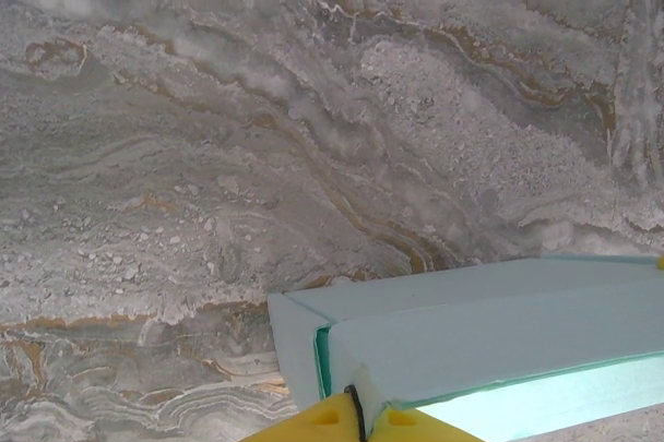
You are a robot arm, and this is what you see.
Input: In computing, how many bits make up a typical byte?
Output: Eight bits
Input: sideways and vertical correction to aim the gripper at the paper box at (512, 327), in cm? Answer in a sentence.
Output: Relative to where the gripper currently aims, the paper box at (512, 327) lies 3.9 cm right and 0.9 cm up.
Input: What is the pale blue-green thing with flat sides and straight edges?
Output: A box
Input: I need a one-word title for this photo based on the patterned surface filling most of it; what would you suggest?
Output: Marble
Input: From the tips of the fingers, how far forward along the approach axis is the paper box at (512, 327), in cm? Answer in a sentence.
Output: Only counting the approach direction, the paper box at (512, 327) is forward of the fingertip plane by 2.3 cm.
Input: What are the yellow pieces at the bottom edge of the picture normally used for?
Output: They look like gripper fingers, which are used for grasping and holding objects.
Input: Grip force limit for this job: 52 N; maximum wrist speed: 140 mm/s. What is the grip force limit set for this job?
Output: The grip force limit is 52 N.
